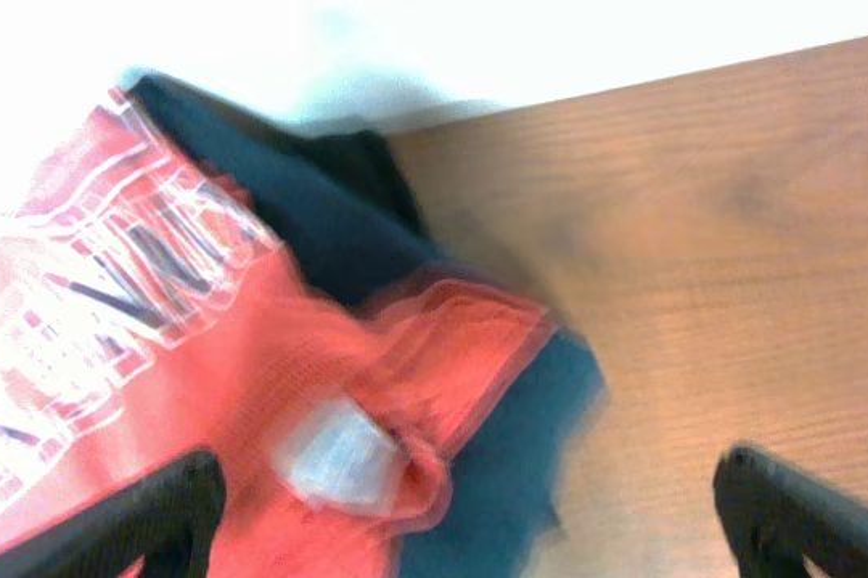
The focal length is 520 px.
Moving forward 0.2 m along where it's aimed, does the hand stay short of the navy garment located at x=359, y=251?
no
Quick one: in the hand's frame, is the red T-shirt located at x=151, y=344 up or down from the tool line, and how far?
The up/down move of the end effector in its own frame that lines it up with the red T-shirt located at x=151, y=344 is 0.024 m down.
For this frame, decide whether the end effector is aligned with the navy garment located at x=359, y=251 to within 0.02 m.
no
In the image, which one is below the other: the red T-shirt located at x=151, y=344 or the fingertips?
The fingertips appear below the red T-shirt located at x=151, y=344 in the image.
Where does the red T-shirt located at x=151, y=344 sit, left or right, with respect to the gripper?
To center on the red T-shirt located at x=151, y=344, the arm must translate left.
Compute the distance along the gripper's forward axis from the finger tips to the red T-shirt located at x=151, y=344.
Measured along the approach axis, the fingertips are short of the red T-shirt located at x=151, y=344 by 0.082 m.
